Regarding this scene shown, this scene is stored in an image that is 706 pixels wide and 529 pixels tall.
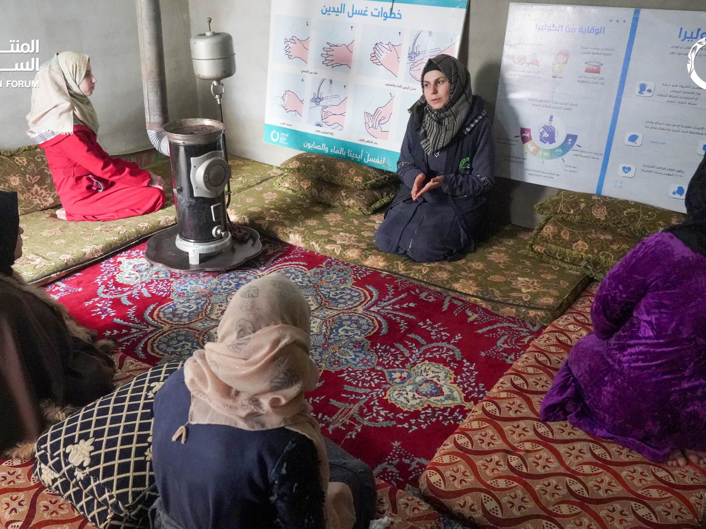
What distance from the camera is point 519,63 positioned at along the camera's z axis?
376cm

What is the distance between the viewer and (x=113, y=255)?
12.5 feet

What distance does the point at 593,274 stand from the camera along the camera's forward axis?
3449 mm

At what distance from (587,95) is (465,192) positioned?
0.86 m

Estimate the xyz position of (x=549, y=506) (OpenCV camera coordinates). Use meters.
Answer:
(0.62, 0.76, 2.01)

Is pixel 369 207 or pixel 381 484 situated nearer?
pixel 381 484

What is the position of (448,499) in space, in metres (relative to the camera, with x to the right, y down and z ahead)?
(0.31, 0.76, 2.05)

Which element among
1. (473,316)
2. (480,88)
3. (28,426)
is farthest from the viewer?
(480,88)

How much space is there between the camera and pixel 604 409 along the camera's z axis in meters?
2.24

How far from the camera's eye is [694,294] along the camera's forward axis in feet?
6.33

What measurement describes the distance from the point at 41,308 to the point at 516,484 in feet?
5.73

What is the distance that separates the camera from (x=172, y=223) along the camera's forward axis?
4.18 meters

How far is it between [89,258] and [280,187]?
148cm

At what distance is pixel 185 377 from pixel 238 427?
0.20 meters

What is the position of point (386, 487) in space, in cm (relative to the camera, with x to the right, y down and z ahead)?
(11, 75, 213)

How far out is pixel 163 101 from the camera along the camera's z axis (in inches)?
150

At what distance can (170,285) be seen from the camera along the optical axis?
3.48m

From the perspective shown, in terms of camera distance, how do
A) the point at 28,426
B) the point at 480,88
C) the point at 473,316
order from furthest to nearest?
the point at 480,88 > the point at 473,316 > the point at 28,426

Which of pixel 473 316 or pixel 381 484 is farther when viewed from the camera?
pixel 473 316

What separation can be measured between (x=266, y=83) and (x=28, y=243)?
2.22 m

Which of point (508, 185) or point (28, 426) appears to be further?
point (508, 185)

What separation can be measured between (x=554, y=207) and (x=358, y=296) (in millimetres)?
1246

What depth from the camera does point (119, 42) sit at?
4.70 metres
